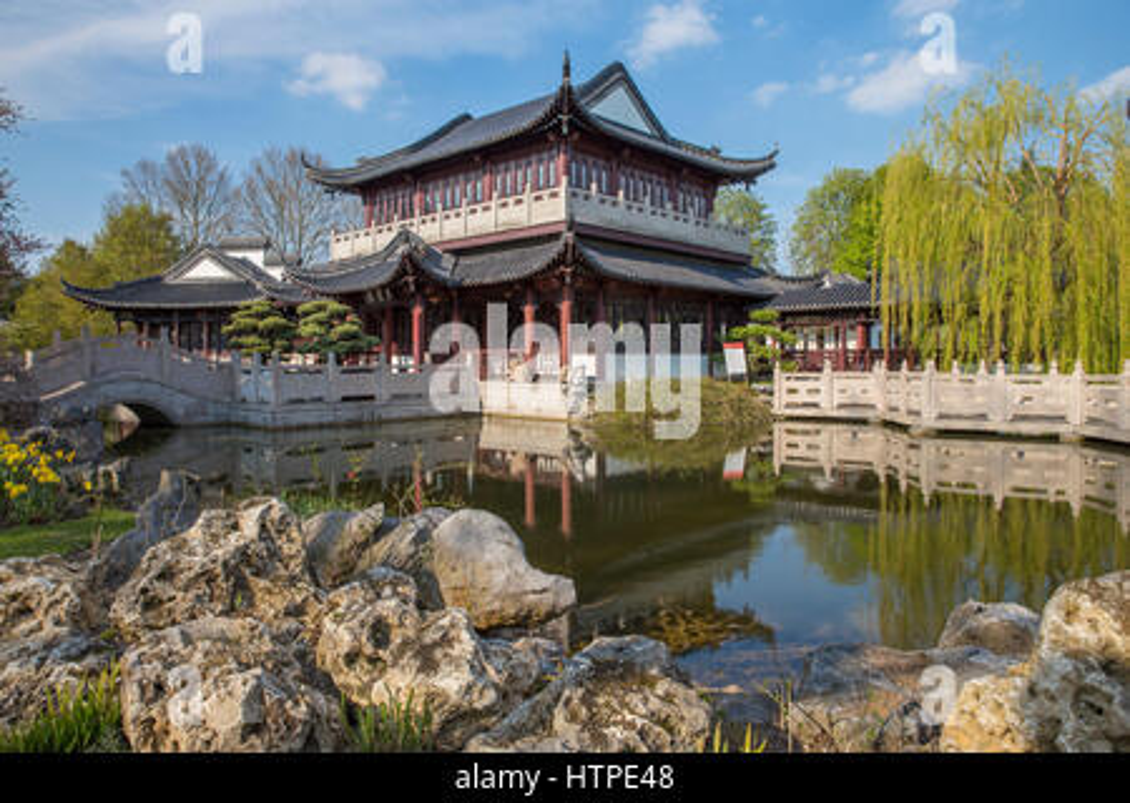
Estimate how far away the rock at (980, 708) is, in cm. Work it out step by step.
Endpoints: (939, 738), (1033, 738)
Physical span ≈ 30.4 cm
Span in pixels = 1033 - 939 = 94 px
Focal length ≈ 750 px
Distance = focal length × physical span / span in pixels = 750 × 30.4 / 94 = 242.6 cm
